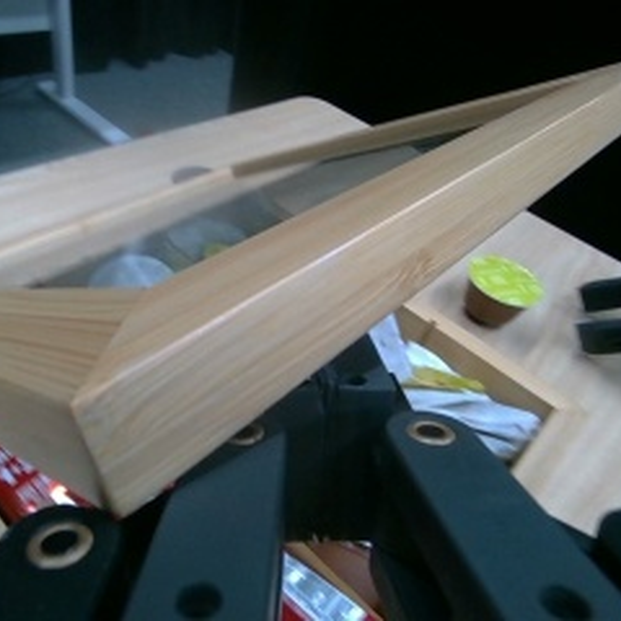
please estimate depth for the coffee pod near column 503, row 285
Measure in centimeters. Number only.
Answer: 38.4
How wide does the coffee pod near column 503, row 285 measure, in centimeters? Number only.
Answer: 5.3
